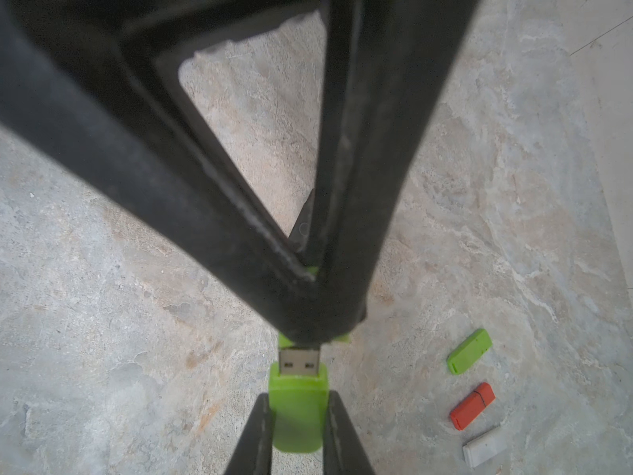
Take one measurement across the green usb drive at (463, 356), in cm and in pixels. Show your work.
Physical size ≈ 5.8 cm
Edges: (449, 370), (488, 334)
Size in pixels = √((488 − 449)² + (370 − 334)²) = 53 px
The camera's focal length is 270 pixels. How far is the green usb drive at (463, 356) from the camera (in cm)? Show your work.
Depth = focal length × physical size ÷ size in pixels = 270 × 5.8 ÷ 53 = 29.5 cm
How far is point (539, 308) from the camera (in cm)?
32.4
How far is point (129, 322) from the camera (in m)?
0.200
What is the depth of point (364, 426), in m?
0.247
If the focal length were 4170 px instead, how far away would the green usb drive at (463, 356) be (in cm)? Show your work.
Depth = focal length × physical size ÷ size in pixels = 4170 × 5.8 ÷ 53 = 456.3 cm
